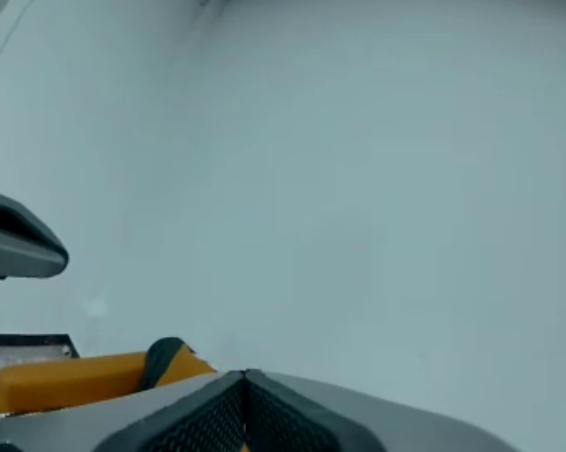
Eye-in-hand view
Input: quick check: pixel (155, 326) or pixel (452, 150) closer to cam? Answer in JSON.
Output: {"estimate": "pixel (452, 150)"}
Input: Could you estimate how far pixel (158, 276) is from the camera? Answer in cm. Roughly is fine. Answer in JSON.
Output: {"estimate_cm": 104}
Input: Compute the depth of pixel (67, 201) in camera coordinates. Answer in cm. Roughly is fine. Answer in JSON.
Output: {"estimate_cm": 103}
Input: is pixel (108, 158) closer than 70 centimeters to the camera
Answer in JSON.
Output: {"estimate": false}
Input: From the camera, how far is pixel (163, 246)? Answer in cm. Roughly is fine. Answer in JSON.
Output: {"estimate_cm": 108}
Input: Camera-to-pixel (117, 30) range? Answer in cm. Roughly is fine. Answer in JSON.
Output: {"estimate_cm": 100}
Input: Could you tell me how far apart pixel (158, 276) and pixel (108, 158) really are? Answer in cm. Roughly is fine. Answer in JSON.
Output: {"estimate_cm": 75}
